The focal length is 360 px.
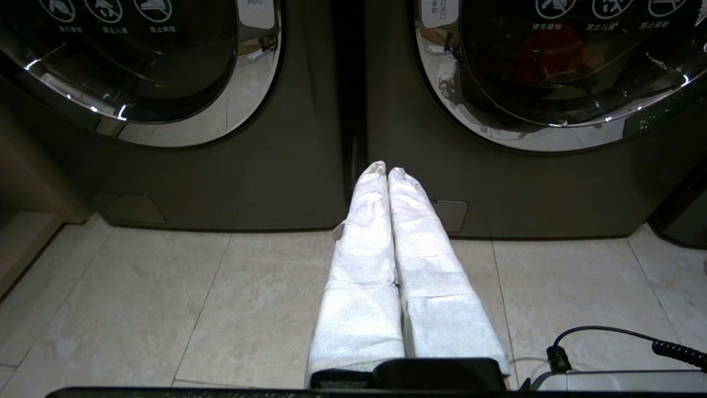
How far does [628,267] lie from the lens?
826 millimetres

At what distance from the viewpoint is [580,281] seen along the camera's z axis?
0.812 metres

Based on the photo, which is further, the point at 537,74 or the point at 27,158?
the point at 27,158

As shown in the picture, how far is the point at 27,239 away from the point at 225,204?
561 mm

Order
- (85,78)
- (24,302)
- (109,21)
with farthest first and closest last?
(24,302)
(85,78)
(109,21)

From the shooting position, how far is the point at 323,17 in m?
0.570

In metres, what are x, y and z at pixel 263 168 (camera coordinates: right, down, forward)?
(-0.188, -0.072, 0.785)

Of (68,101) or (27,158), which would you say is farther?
(27,158)

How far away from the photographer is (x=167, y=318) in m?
0.818

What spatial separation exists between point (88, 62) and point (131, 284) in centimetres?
52.2

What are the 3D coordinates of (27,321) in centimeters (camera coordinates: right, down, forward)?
(-74.8, 28.0, 83.6)

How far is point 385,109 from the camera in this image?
655mm

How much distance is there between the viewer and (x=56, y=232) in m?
1.009

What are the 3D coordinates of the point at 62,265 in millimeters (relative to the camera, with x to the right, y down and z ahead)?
(-750, 166, 938)

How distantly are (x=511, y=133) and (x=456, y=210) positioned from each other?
234 millimetres

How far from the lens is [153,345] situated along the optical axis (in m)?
0.778

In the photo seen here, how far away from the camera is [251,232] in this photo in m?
0.968

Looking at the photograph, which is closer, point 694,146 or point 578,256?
point 694,146

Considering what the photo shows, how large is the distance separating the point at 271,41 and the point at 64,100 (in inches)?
16.18

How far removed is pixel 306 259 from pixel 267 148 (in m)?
0.304

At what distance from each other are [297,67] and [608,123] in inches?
21.57

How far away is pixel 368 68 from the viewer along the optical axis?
2.035 feet

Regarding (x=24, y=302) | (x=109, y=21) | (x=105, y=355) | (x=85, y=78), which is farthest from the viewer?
(x=24, y=302)
